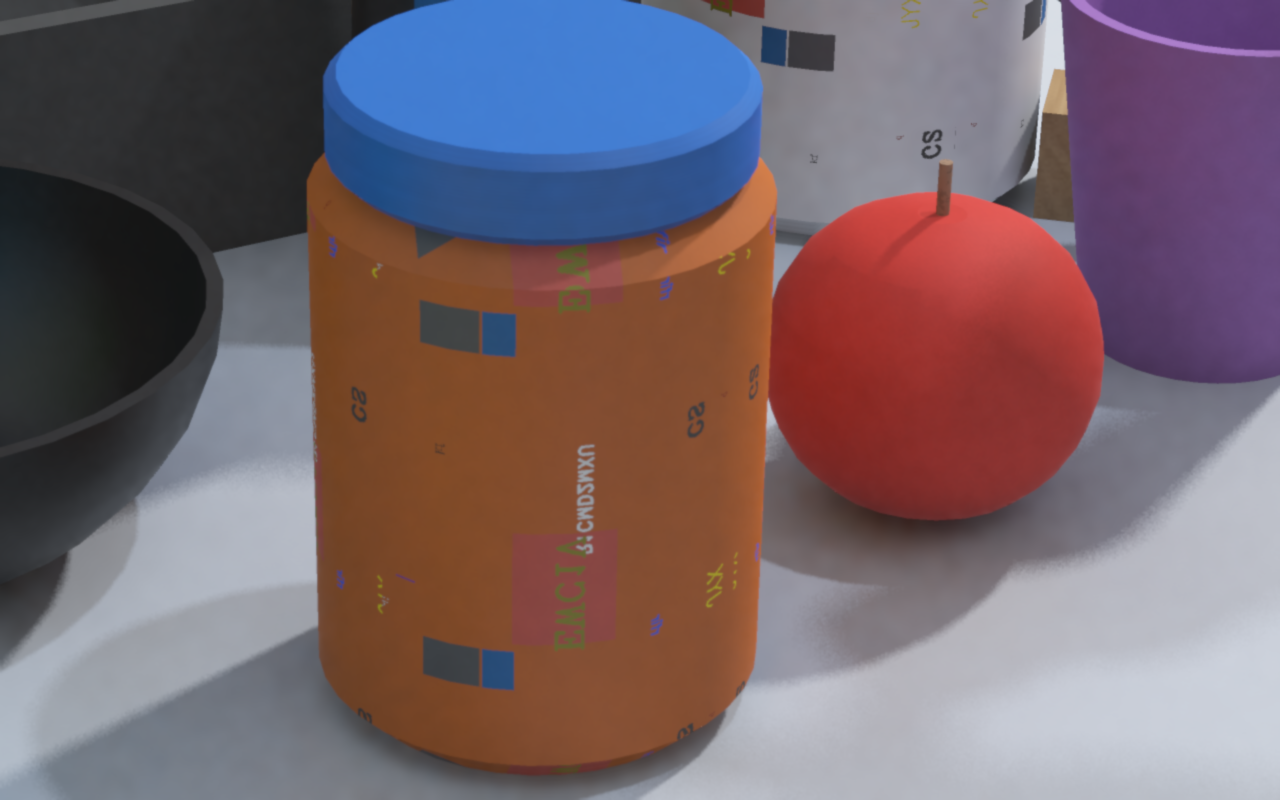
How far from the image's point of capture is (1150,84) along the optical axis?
2.125 feet

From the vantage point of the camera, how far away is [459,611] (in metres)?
0.535

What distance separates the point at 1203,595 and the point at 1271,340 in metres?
0.087

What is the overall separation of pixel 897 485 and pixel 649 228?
115 millimetres

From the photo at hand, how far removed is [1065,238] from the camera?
74.0 centimetres

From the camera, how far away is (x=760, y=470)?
55.3 centimetres

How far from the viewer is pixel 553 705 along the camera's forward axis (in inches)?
21.30

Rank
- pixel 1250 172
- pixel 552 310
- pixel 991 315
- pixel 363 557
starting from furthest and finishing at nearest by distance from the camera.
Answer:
pixel 1250 172 > pixel 991 315 > pixel 363 557 > pixel 552 310

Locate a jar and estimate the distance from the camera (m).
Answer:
(539,379), 0.513 m

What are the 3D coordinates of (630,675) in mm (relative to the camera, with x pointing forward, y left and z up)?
(542, 2, -44)

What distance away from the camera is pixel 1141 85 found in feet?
2.129

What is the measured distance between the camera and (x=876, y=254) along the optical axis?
23.81 inches

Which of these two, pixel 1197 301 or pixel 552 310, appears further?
pixel 1197 301

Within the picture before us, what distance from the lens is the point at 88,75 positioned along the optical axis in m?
0.691

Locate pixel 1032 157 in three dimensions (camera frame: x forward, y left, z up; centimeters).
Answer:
(75.8, -8.8, 5.4)

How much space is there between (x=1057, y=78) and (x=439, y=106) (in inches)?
10.61

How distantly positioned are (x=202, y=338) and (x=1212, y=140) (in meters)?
0.199

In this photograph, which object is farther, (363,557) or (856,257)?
(856,257)
